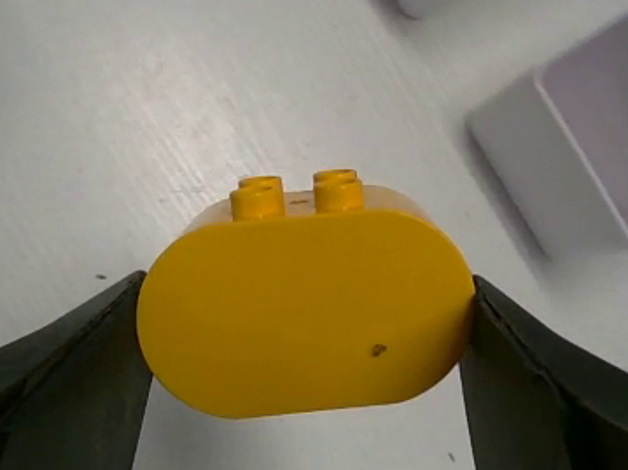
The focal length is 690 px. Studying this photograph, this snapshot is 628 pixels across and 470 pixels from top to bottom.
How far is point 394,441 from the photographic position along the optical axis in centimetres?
32.5

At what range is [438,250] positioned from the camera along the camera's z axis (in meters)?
0.125

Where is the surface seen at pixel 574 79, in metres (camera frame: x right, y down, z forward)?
(0.128, -0.076, 0.328)

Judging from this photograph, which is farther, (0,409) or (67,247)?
(67,247)

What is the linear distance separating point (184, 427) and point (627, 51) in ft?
0.836

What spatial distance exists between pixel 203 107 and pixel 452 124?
0.416ft

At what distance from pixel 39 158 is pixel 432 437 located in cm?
22.2

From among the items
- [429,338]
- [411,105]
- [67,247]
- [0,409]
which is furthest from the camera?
[411,105]

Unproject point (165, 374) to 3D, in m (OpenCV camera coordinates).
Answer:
(-0.028, 0.026, 0.129)

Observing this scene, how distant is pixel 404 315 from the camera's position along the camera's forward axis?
0.418ft

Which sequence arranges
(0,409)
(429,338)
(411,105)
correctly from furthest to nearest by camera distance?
(411,105) → (429,338) → (0,409)

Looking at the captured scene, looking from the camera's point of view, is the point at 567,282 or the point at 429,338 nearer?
the point at 429,338

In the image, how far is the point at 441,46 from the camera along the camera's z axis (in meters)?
0.356

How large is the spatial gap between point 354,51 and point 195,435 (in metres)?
0.199

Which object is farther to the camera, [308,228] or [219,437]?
[219,437]

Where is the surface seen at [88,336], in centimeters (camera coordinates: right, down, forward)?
(-3.5, 1.6, 10.8)

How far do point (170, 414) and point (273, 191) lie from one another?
20.2 cm

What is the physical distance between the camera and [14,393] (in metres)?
0.085

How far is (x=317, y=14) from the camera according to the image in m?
0.341

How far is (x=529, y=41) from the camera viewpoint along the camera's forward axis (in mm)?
369

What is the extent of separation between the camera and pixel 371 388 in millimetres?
131

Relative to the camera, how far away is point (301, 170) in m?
0.330

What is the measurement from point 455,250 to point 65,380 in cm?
6.9
